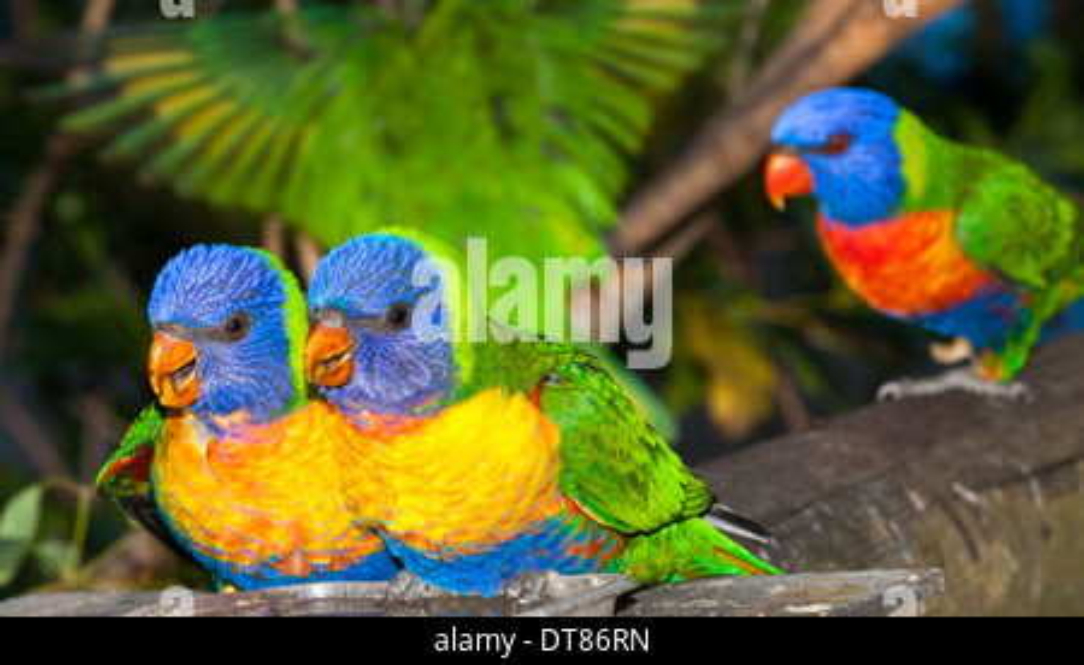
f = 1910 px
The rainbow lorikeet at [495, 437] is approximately 0.095 m in width.
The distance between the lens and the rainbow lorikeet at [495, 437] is 0.666 m.
